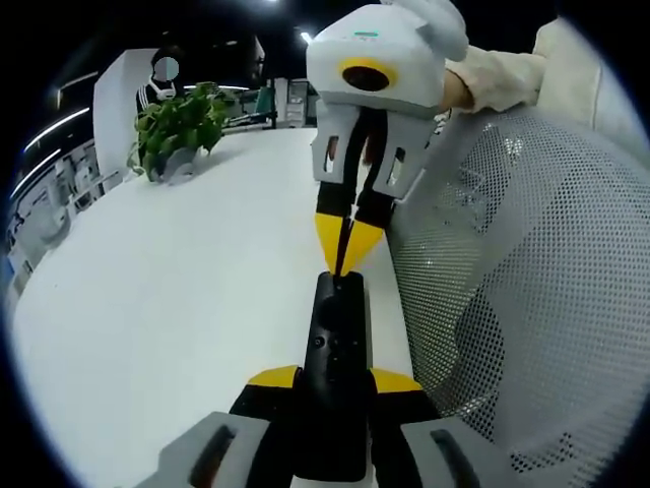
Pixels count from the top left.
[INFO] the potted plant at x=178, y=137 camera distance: 389 mm
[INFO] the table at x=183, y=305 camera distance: 151 mm
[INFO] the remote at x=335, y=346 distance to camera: 121 mm
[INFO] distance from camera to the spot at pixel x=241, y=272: 188 mm
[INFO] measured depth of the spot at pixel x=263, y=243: 224 mm
